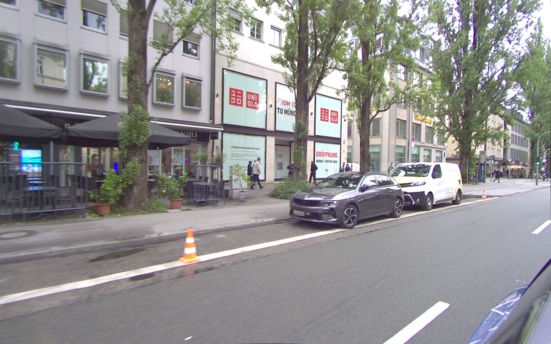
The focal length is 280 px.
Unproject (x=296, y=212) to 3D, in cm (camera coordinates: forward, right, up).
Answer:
(752, 64, -112)

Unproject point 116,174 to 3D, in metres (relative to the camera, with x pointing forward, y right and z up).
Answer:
(8.83, -4.83, -0.16)

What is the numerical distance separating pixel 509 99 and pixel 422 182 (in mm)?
20609

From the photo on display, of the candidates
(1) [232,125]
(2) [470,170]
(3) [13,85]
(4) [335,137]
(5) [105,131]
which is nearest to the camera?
(5) [105,131]

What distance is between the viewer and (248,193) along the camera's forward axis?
14.1 meters

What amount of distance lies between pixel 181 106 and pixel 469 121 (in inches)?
1103

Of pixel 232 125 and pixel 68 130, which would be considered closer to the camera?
pixel 68 130

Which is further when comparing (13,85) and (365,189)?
(13,85)

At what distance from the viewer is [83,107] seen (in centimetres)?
1405

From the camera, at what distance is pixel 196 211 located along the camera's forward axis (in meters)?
8.91

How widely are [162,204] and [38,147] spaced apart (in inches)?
338

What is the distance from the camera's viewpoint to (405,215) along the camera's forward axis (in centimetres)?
939

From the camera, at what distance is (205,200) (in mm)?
10235

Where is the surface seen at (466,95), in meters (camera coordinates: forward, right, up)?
(28.23, 19.33, 6.98)

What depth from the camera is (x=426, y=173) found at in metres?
11.2

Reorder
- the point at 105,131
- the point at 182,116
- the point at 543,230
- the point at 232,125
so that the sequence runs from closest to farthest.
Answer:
the point at 543,230
the point at 105,131
the point at 182,116
the point at 232,125

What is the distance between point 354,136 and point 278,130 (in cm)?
1811

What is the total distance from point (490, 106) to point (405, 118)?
11.1 m

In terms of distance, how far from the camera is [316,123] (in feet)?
82.0

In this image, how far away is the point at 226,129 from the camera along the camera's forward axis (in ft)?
63.0

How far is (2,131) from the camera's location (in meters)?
7.56

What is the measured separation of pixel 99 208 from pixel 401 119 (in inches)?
1380
